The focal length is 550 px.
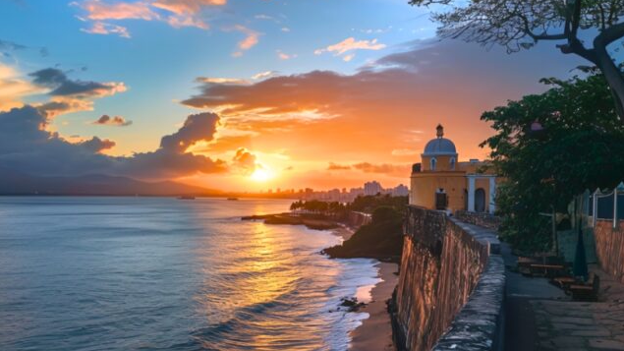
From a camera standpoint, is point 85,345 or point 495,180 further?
point 495,180

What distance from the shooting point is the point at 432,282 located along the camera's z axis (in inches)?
732

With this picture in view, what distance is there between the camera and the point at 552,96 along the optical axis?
23.3 meters

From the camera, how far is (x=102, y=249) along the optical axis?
5548cm

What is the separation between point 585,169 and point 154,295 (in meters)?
21.2

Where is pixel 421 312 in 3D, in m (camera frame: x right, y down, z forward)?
(3.46, 4.49, 18.45)

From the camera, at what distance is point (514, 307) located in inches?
376

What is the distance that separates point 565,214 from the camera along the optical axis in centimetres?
2157

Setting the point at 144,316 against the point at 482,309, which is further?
the point at 144,316

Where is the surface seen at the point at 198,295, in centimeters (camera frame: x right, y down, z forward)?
(-643, 671, 2994)

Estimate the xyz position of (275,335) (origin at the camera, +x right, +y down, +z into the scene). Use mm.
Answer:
(-1474, 6205, 21053)

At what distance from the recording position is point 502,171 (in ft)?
79.1

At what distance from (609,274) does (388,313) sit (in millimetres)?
12980

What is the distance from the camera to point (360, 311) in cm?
2546

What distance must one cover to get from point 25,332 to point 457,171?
4061cm

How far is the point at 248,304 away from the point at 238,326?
17.2 ft

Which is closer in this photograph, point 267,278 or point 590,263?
point 590,263

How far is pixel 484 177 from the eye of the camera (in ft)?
172

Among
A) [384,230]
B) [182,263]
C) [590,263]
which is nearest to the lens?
[590,263]

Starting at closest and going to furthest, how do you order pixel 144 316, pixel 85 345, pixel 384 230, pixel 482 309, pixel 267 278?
pixel 482 309, pixel 85 345, pixel 144 316, pixel 267 278, pixel 384 230

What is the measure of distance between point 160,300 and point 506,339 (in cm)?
2348

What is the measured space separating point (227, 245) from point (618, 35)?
172ft

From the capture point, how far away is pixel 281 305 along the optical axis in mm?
27423
